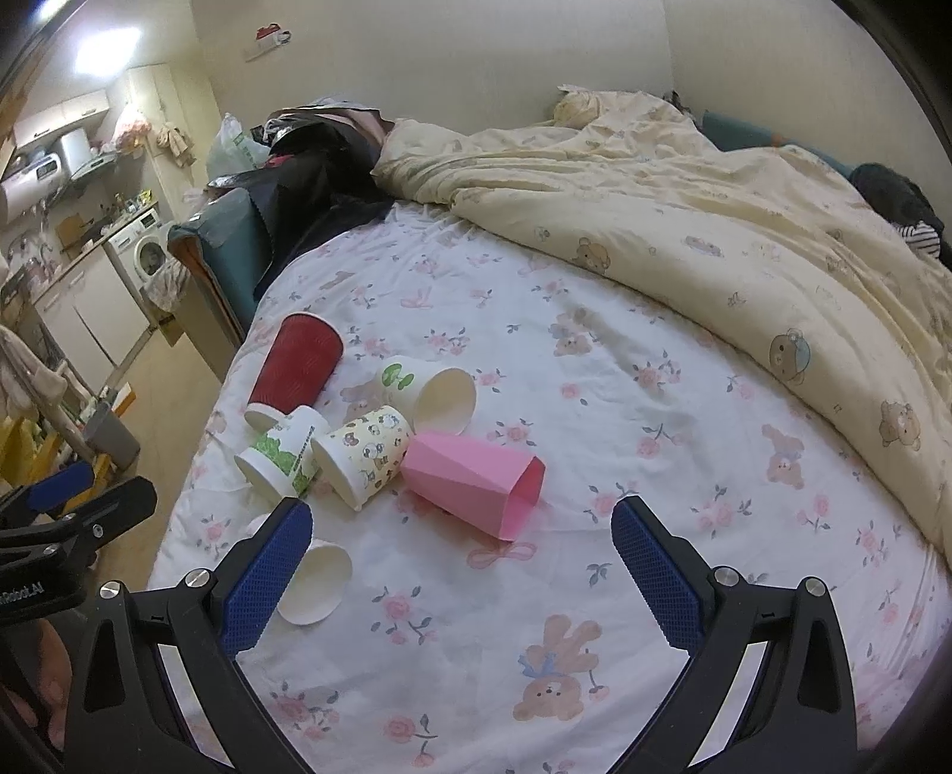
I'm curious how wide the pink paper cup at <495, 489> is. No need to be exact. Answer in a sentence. The real-world width of the pink paper cup at <495, 489> is close to 6 cm.
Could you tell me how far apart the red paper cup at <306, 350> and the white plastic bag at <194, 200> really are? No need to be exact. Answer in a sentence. The direct distance between the red paper cup at <306, 350> and the white plastic bag at <194, 200> works out to 81 cm.
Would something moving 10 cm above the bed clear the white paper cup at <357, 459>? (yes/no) yes
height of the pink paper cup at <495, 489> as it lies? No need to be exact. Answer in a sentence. In this pose, the height of the pink paper cup at <495, 489> is 6 cm.
